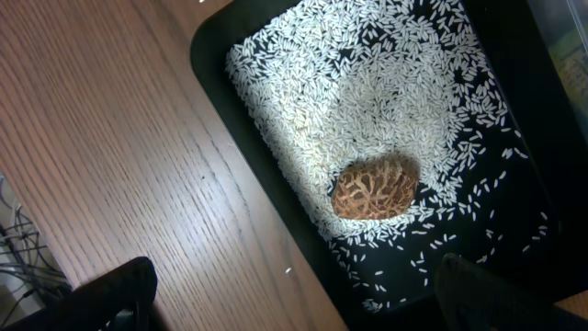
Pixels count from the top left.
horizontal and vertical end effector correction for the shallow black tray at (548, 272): right 0.19 meters; down 0.10 meters
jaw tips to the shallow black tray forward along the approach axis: 0.09 meters
